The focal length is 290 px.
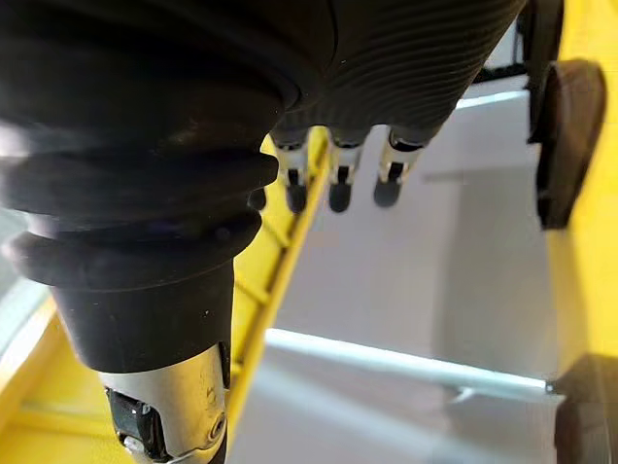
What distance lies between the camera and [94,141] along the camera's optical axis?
0.135 feet

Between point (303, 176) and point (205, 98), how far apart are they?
11.7 centimetres

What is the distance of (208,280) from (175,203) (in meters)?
0.020

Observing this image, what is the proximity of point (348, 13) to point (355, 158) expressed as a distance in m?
0.100

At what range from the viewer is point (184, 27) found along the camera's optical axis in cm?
4.0

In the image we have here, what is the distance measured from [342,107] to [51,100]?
71 mm

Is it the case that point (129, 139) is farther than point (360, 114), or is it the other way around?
point (360, 114)

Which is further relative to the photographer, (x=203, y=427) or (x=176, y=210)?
(x=203, y=427)

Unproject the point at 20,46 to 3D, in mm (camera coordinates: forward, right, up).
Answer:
(34, -34, 22)

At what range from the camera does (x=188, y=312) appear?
5.9 centimetres

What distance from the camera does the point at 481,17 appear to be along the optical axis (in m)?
0.061

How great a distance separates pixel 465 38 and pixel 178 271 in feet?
0.243

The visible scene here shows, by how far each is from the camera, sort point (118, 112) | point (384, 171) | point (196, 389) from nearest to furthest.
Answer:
point (118, 112)
point (196, 389)
point (384, 171)

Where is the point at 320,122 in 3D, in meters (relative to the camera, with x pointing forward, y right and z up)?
(0.099, 0.004, 0.036)

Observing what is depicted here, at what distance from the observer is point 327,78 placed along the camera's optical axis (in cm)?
6.5

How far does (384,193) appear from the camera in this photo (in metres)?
0.175

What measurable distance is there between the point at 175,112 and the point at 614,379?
279mm

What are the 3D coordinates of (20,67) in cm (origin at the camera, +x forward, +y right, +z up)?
(3.5, -3.5, 2.0)

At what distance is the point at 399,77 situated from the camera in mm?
77

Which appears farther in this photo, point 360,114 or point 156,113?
point 360,114

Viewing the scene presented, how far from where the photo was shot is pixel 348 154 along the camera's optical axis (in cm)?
14.3

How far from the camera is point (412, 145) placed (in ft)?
0.439

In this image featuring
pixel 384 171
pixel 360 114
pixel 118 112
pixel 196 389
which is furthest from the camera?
pixel 384 171
